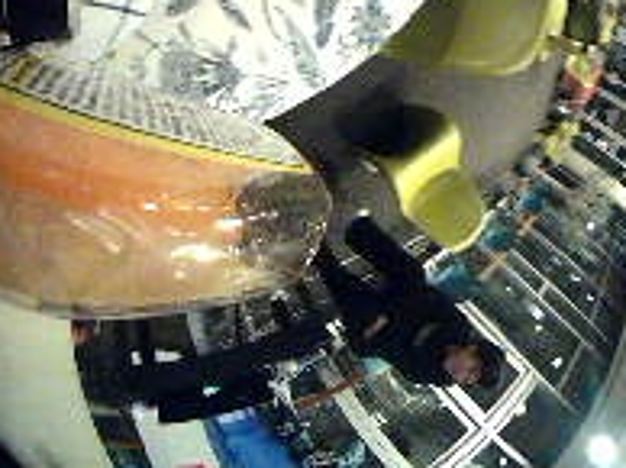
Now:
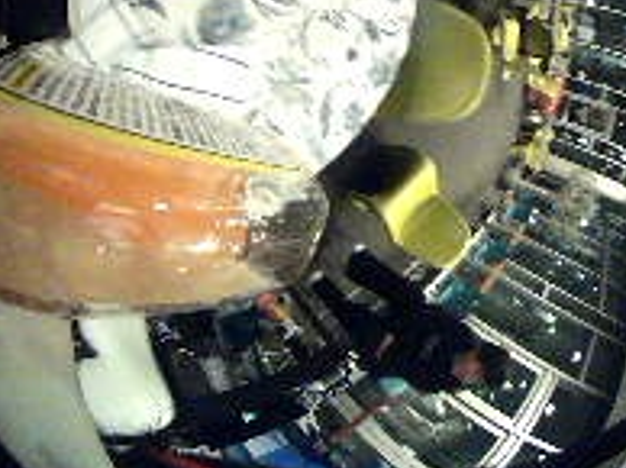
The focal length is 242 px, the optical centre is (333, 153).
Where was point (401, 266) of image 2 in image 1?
[403, 238]
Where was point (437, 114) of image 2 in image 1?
[477, 64]
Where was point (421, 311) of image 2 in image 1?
[420, 295]
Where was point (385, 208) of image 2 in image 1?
[397, 174]
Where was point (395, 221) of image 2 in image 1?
[405, 190]
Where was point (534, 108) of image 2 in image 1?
[563, 97]
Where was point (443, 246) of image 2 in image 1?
[451, 226]
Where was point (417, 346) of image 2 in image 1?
[411, 334]
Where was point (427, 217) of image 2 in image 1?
[439, 192]
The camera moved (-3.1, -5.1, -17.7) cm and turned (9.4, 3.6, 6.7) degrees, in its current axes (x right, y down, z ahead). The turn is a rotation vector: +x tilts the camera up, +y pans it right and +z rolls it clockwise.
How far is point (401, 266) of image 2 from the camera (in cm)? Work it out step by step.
Match in image 1: (403, 238)
Lens distortion: too large to triangulate
Depth by eye ≈ 284.5 cm
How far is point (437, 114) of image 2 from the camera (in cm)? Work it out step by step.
Match in image 1: (477, 64)
Lens distortion: too large to triangulate
Depth by eye ≈ 82.7 cm
